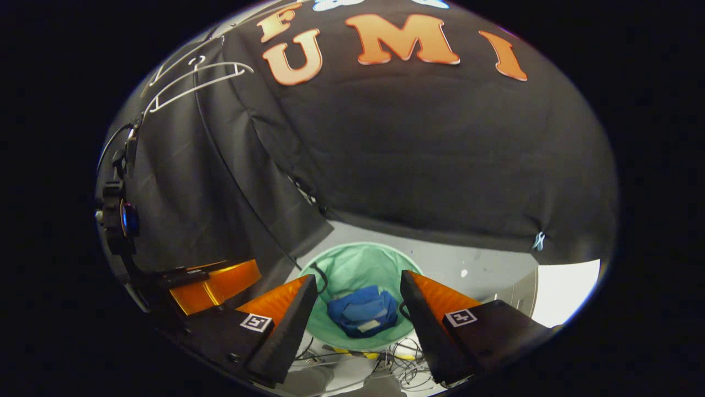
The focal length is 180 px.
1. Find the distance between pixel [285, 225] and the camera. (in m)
1.055 metres
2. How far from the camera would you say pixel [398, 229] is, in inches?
43.4 inches
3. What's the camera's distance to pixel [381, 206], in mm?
1010 millimetres
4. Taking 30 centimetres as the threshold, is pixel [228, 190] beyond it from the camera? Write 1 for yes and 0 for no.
1
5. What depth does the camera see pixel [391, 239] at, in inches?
46.2 inches
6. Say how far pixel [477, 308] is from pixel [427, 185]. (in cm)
79.8 centimetres
